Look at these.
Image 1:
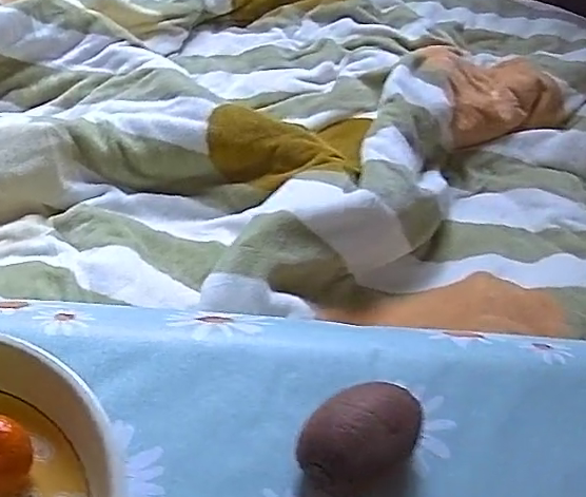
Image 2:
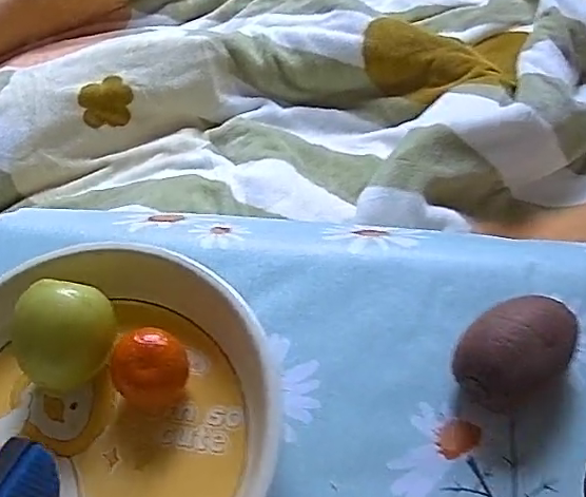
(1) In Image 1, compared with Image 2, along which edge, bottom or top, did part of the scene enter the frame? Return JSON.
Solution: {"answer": "top"}
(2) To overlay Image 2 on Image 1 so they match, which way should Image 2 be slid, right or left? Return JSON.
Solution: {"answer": "left"}
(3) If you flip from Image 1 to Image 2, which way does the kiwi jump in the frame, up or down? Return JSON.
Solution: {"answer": "up"}
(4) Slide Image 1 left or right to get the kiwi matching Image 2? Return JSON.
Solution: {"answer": "right"}
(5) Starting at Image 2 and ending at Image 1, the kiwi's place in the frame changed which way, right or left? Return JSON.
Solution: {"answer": "left"}
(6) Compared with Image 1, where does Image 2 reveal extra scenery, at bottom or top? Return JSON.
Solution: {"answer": "bottom"}
